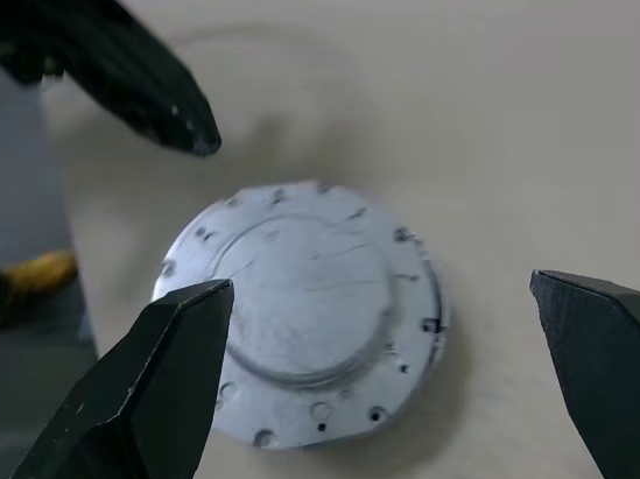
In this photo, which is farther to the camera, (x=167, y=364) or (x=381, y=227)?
(x=381, y=227)

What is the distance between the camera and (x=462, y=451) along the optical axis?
0.155 m

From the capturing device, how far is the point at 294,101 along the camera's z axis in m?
0.256

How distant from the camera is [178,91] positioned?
16.6 centimetres

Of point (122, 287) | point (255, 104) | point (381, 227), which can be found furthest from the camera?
point (255, 104)

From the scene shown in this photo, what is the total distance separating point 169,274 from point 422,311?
9.1 centimetres

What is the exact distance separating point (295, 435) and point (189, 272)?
6.7 cm

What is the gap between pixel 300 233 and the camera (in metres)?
0.161

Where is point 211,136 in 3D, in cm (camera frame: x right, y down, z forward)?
(-4.0, -3.8, 17.0)

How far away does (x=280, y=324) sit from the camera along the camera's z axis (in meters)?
0.146

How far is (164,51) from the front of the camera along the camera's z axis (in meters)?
0.170

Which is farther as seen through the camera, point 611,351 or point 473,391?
point 473,391

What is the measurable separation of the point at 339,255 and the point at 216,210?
53 millimetres

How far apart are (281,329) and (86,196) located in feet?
0.474

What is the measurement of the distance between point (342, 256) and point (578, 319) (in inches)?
3.31

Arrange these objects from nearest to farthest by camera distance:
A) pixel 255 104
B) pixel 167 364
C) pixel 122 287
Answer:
pixel 167 364
pixel 122 287
pixel 255 104

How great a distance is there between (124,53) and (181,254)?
0.073 meters

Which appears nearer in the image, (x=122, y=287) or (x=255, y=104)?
(x=122, y=287)

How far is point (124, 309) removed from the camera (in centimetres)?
19.7

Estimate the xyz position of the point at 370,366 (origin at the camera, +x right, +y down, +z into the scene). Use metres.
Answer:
(0.016, 0.039, 0.142)

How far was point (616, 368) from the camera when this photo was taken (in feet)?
0.234

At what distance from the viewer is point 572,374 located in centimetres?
8.3

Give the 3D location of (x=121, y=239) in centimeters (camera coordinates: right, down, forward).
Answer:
(-9.3, 0.0, 21.6)
